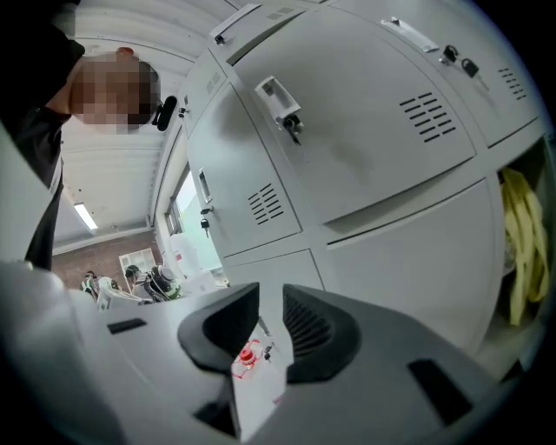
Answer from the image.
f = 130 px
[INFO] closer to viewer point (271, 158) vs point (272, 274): Point (271, 158).
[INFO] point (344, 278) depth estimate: 7 inches.
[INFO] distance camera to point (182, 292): 47 inches.
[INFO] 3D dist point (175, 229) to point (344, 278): 145 inches.
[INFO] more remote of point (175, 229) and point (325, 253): Point (175, 229).
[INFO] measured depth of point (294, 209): 8 inches.
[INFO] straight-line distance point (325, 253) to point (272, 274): 5 inches.
